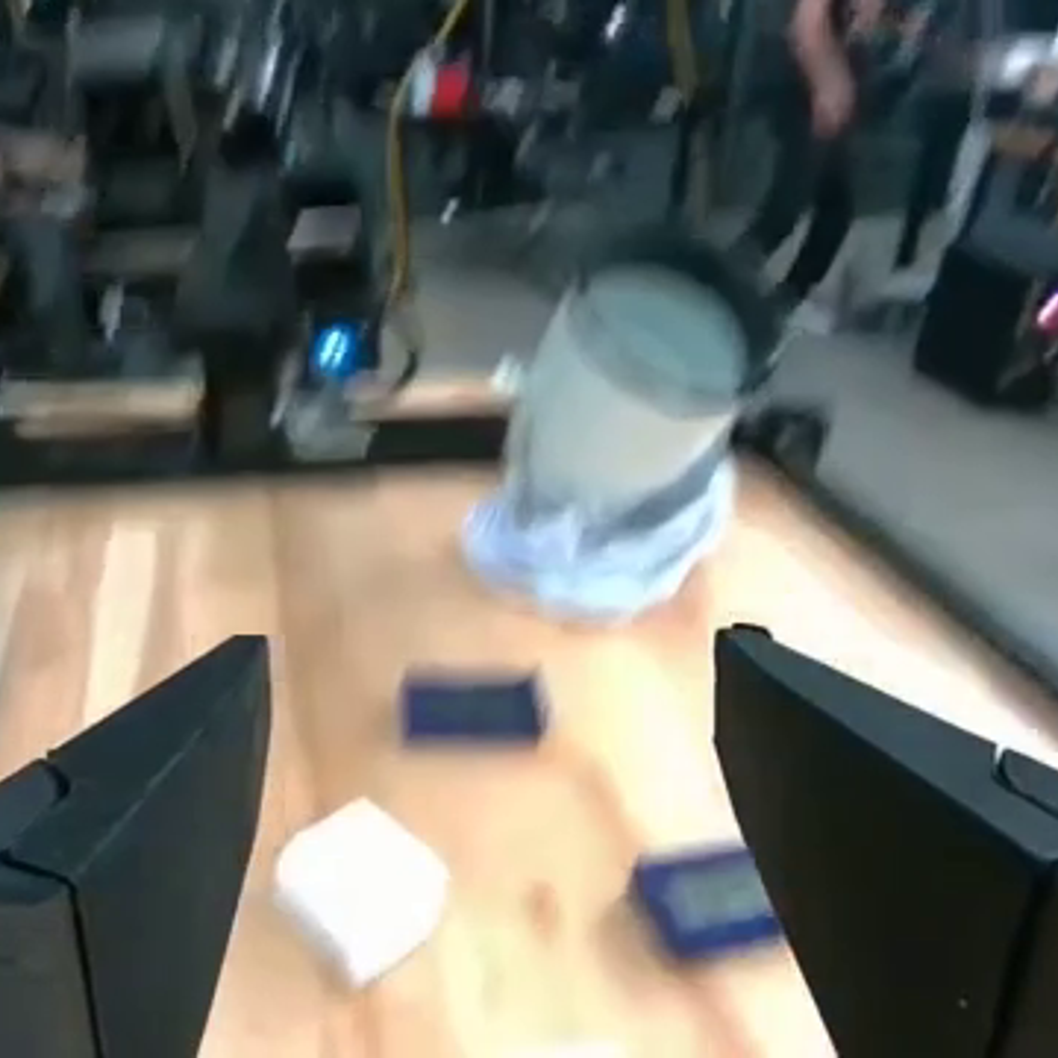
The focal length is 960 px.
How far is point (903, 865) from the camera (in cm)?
7.2
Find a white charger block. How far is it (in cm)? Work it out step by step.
Position in the image: (362, 880)
Opposite edges: (304, 831), (418, 945)
Size in pixels = √((418 - 304)² + (945 - 831)²) = 161 px
Physical size ≈ 5.4 cm
Depth = focal length · physical size / size in pixels = 960 · 5.4 / 161 = 32.2 cm
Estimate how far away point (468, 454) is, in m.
0.669
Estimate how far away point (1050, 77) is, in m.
3.233
